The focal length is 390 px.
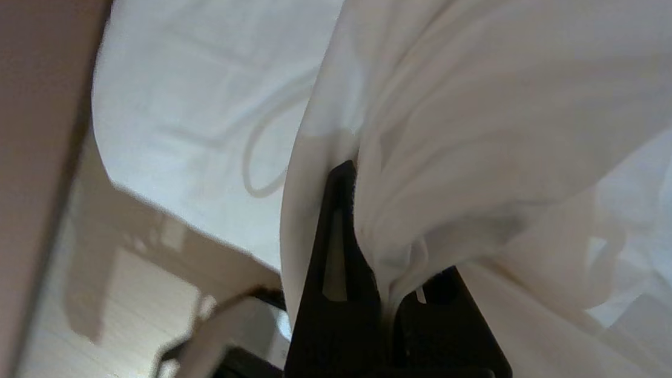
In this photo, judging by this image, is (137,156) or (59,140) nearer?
(137,156)

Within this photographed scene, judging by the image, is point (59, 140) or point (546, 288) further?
point (59, 140)

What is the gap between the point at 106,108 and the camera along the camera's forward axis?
374 millimetres

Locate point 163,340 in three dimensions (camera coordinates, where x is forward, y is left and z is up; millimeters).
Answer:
(1171, 524, -459)

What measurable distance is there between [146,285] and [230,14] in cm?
110.7

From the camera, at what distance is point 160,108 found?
1.092 feet

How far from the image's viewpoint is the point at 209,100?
307mm

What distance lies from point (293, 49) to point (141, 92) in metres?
0.157

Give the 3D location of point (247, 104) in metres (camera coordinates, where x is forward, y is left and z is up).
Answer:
(0.289, 0.065, 0.062)

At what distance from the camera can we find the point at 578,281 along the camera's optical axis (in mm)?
186

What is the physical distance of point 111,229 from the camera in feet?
4.089

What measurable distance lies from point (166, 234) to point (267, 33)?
995mm

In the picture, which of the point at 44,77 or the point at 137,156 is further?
the point at 44,77

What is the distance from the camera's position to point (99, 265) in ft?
4.204

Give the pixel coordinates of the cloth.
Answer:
(469,132)

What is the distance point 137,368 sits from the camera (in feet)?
4.047

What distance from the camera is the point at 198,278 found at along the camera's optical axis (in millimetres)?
1096

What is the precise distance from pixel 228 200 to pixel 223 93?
82 millimetres
